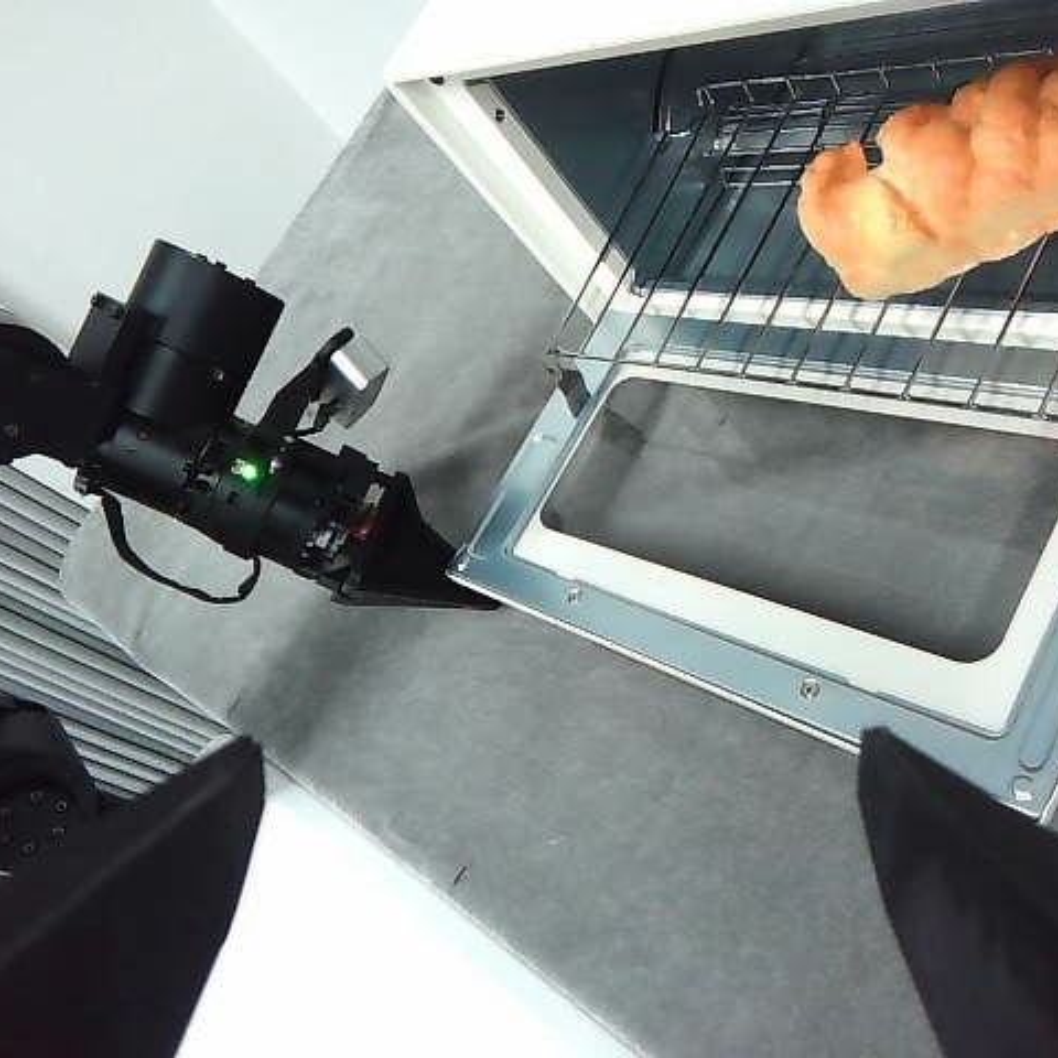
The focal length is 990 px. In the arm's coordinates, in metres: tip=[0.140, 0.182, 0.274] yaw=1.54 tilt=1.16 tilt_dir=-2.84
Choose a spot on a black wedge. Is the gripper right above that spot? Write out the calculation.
Black wedge: at (415, 578)
Where the gripper would land: right of the image
Gap right in the image ≈ -0.230 m
Gap up in the image ≈ 0.236 m
Image right, in the arm's axes = (cos(yaw), sin(yaw)) = (cos(1.54), sin(1.54)) = (0.031, 1.000)
Image up, in the arm's axes = (-sin(yaw), cos(yaw)) = (-1.000, 0.031)
Move = gap right · image right + gap up · image up = -0.230 · (0.031, 1.000) + 0.236 · (-1.000, 0.031) = (-0.243, -0.223) m
Target = tip + move = (0.140, 0.182) + (-0.243, -0.223) = (-0.103, -0.041) m
Distance to move = √((-0.243)² + (-0.223)²) = 0.330 m
Lined up (within 0.02 m)? 0.330 ≥ 0.02, so no
